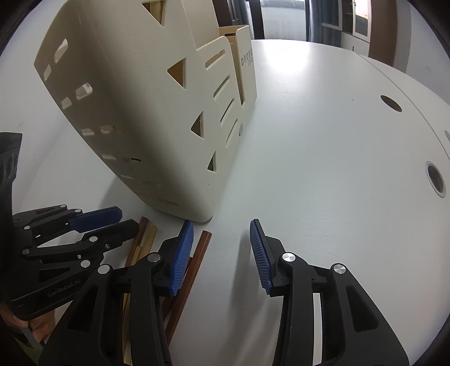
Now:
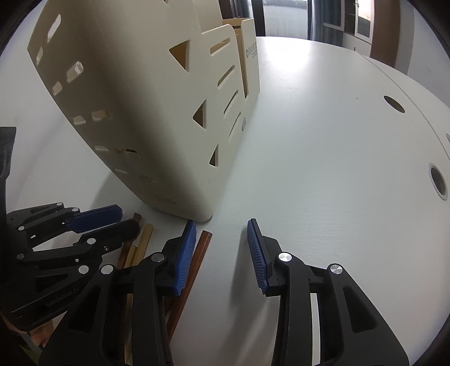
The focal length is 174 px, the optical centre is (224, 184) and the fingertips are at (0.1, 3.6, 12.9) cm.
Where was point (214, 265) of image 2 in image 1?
[214, 265]
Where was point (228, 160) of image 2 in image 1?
[226, 164]
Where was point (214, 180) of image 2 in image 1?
[213, 183]
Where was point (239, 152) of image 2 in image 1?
[238, 156]
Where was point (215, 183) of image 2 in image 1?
[214, 186]
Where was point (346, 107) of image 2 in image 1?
[343, 110]
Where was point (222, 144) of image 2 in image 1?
[220, 150]
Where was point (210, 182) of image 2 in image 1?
[209, 186]
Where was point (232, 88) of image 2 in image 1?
[228, 97]
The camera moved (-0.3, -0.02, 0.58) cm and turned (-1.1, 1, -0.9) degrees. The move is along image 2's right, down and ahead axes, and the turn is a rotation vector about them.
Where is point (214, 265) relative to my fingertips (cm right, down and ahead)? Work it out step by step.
Same point in image 1: (214, 265)
Lens distortion: small
Without the rotation = (214, 265) rotated by (1.1, -1, 0.9) degrees = (210, 261)
Disparity in x = 210 − 214 = -4 px, too small to triangulate
Depth by eye ≈ 11.1 cm
Right of the camera ≈ -0.7 cm
Down from the camera ≈ 5.6 cm
From the fingertips = (right, down, depth) − fingertips = (-0.7, 5.6, 11.1) − (0.1, 3.6, 12.9) = (-0.8, 2.0, -1.8) cm
Between the fingers? maybe
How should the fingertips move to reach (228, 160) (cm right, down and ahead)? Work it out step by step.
Same point in image 1: (226, 164)
Lens distortion: small
Without the rotation = (226, 164) rotated by (1.1, -1, 0.9) degrees = (223, 161)
Disparity in x = 223 − 228 = -5 px, too small to triangulate
Depth by eye ≈ 13.9 cm
Right of the camera = (x − centre x) × depth ÷ focal length = (228 − 224) × 13.9 ÷ 174 = 0.3 cm
Down from the camera = (y − centre y) × depth ÷ focal length = (160 − 184) × 13.9 ÷ 174 = -1.9 cm
From the fingertips = (right, down, depth) − fingertips = (0.3, -1.9, 13.9) − (0.1, 3.6, 12.9) = (0.2, -5.5, 1.0) cm
Between the fingers? no
